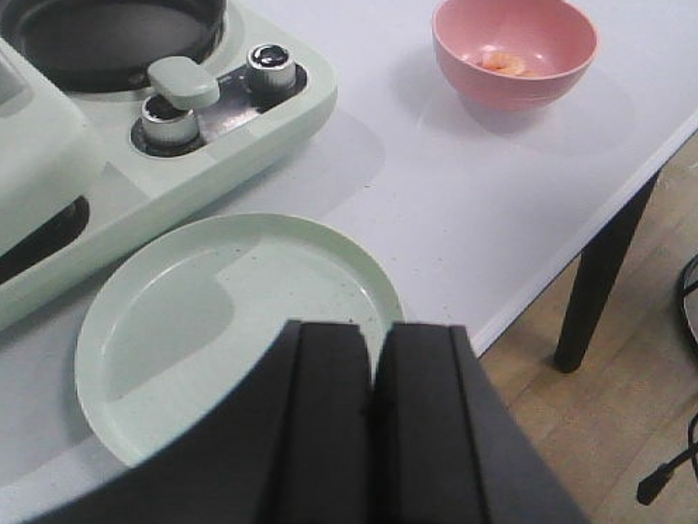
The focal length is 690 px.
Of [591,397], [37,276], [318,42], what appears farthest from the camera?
[591,397]

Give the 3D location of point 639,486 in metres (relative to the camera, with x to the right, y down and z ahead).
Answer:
(0.483, 0.371, 1.163)

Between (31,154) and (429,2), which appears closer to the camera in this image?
(31,154)

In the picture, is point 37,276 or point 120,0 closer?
point 37,276

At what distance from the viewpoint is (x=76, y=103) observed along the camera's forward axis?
0.465m

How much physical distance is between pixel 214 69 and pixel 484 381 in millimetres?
443

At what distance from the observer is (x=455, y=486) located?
0.252 feet

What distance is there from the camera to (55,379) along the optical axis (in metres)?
0.404

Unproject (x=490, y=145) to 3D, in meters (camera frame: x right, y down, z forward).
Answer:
(0.113, -0.092, 0.540)

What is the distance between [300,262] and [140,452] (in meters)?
0.149

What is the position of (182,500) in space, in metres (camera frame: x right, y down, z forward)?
(-0.016, 0.023, 0.071)

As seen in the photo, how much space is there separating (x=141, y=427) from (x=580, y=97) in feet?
1.424

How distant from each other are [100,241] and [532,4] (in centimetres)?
40.7

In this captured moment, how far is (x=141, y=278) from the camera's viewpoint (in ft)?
1.421

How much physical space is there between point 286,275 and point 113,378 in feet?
0.387

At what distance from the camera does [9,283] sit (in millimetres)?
372

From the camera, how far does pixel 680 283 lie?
143.1 cm

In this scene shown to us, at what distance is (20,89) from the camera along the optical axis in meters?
0.362

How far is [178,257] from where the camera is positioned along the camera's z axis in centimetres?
44.8

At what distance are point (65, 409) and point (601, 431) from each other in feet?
3.458

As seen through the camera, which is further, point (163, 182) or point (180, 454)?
point (163, 182)

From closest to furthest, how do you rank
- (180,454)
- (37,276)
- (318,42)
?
(180,454), (37,276), (318,42)

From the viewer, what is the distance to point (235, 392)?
0.093 meters
